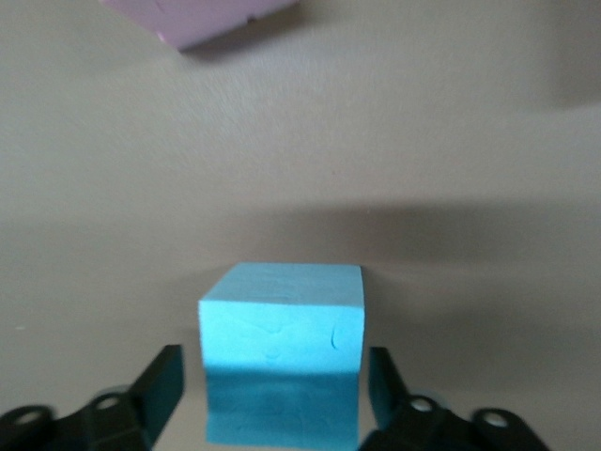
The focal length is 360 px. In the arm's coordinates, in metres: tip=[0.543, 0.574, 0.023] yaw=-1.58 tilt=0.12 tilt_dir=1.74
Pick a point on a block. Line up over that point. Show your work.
Block: at (283, 323)
Going straight down, the gripper lands at: (278, 359)
Gap right in the image ≈ 0.007 m
Gap up in the image ≈ 0.028 m
Image right, in the arm's axes = (cos(yaw), sin(yaw)) = (cos(-1.58), sin(-1.58)) = (-0.009, -1.000)
Image up, in the arm's axes = (-sin(yaw), cos(yaw)) = (1.000, -0.009)
Move = gap right × image right + gap up × image up = 0.007 × (-0.009, -1.000) + 0.028 × (1.000, -0.009) = (0.028, -0.007) m
New position = tip + move = (0.543, 0.574) + (0.028, -0.007) = (0.571, 0.567) m
Length of the move = √(0.028² + (-0.007)²) = 0.029 m
Already lined up (within 0.02 m)? 0.029 ≥ 0.02, so no
